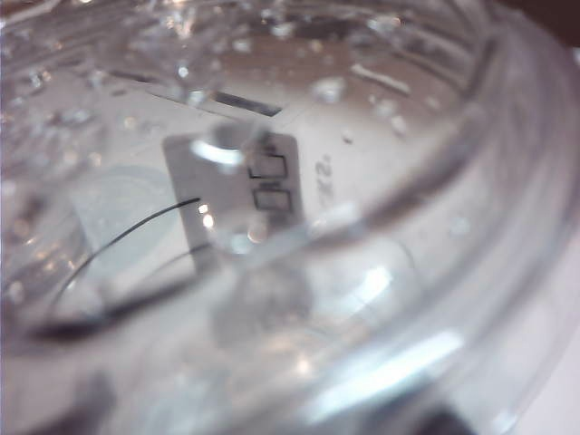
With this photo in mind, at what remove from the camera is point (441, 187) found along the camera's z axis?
0.248 metres

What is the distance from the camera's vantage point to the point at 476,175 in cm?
25.2

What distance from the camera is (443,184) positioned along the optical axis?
0.250m

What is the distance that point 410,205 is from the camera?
0.788 feet

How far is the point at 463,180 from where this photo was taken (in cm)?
25.0

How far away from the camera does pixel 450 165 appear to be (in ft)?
0.856
